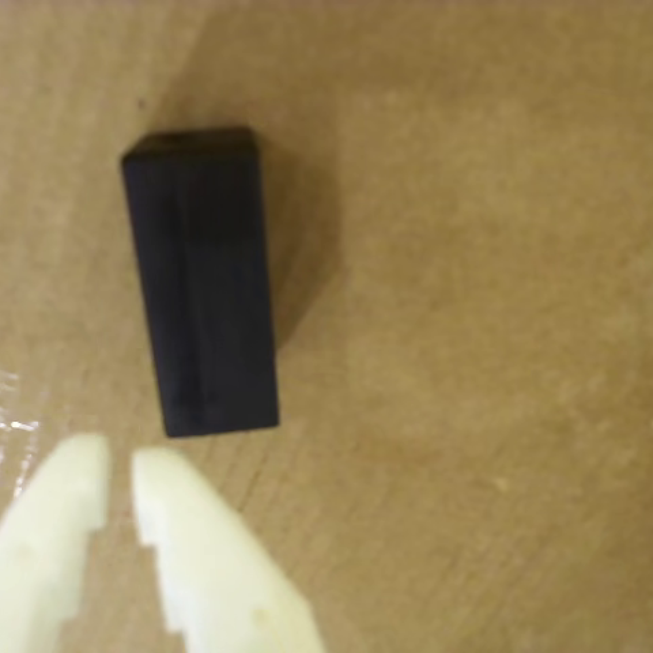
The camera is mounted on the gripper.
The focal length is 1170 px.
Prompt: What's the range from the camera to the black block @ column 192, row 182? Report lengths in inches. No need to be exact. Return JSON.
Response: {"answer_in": 5}

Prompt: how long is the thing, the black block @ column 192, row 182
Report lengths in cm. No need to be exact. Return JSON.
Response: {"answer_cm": 3}

